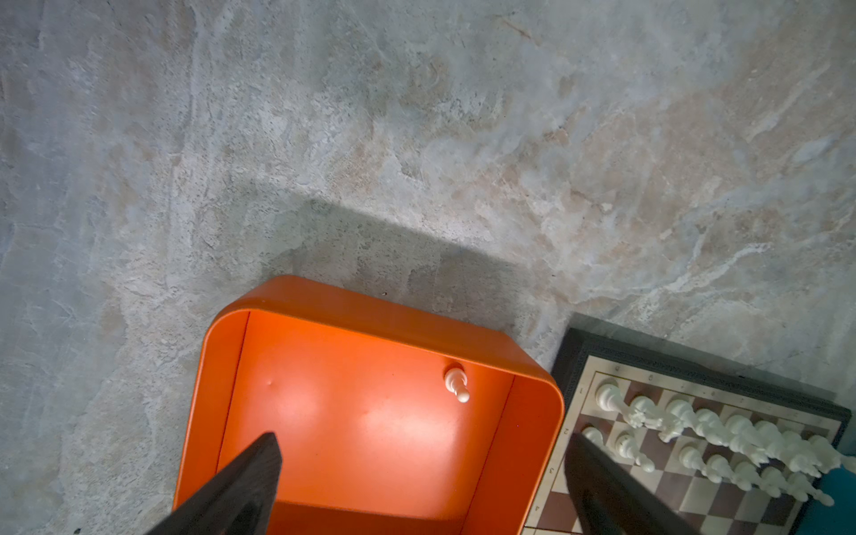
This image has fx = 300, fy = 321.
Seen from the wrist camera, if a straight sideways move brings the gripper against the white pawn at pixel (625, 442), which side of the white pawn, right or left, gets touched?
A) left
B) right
A
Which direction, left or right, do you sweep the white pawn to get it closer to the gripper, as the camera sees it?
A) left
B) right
A
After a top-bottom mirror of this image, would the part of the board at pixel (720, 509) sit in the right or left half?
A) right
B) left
A
